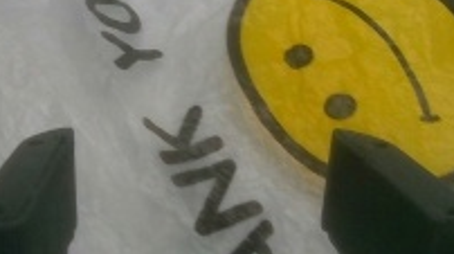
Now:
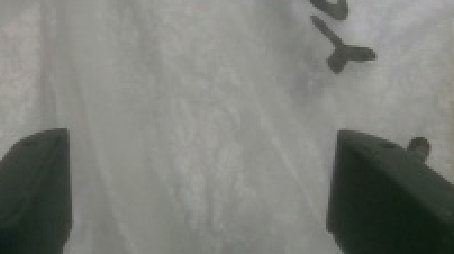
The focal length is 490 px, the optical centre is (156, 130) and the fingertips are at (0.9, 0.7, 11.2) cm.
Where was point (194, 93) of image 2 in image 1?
[13, 99]
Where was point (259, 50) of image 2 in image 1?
[64, 61]
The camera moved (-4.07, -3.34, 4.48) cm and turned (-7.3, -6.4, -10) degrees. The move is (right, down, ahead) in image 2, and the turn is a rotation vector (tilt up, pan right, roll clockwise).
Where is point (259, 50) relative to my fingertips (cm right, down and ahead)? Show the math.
In image 1: (64, 61)
Lens distortion: small
Corrected for the turn = (64, 61) rotated by (7.3, 6.4, 10) degrees = (137, -13)
Shift in x = 137 - 259 = -122 px
Pixels from centre = 137 - 156 = -19 px
Depth = (focal length · move right - pixels from centre · move ahead) / shift = (490 · (-4.07) - (-19) · 4.48) / (-122) = (-1994.3 - (-85.12)) / (-122) = -1909.18 / (-122) = 15.6 cm
Right of the camera = (x - centre x) · depth / focal length = (259 - 156) · 15.6 / 490 = 3.3 cm
Down from the camera = (y - centre y) · depth / focal length = (50 - 130) · 15.6 / 490 = -2.5 cm
Offset = (right, down, depth) - fingertips = (3.3, -2.5, 15.6) - (0.9, 0.7, 11.2) = (2.4, -3.2, 4.4) cm
Between the fingers? no
